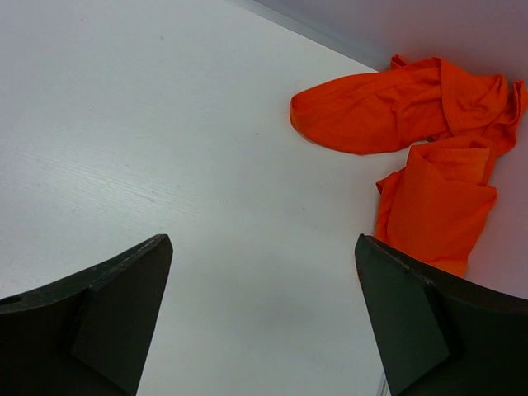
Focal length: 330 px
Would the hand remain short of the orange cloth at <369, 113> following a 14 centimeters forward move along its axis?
yep
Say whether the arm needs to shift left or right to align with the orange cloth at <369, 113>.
right
